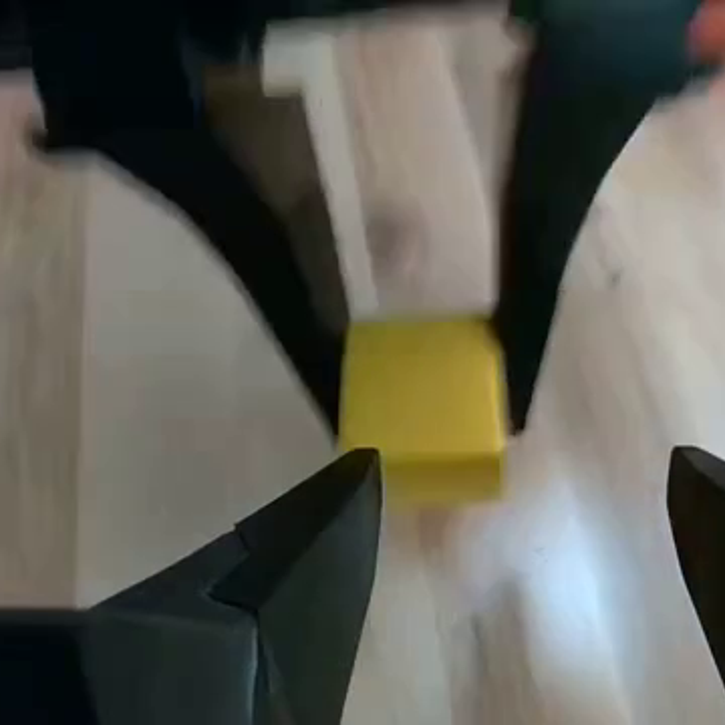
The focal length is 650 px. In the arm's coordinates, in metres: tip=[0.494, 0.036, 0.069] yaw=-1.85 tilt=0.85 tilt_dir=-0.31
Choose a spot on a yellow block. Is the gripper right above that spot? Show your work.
Yellow block: pixel (421, 405)
Spot straight below the gripper: (488, 562)
Offset right in the image ≈ -0.017 m
Offset up in the image ≈ 0.014 m
Image right, in the arm's axes = (cos(yaw), sin(yaw)) = (cos(-1.85), sin(-1.85)) = (-0.276, -0.961)
Image up, in the arm's axes = (-sin(yaw), cos(yaw)) = (0.961, -0.276)
Move = offset right * image right + offset up * image up = -0.017 * (-0.276, -0.961) + 0.014 * (0.961, -0.276) = (0.018, 0.012) m
New position = tip + move = (0.494, 0.036) + (0.018, 0.012) = (0.512, 0.048) m
Distance to move = sqrt(0.018^2 + 0.012^2) = 0.022 m
Lined up (within 0.02 m)? 0.022 >= 0.02, so no
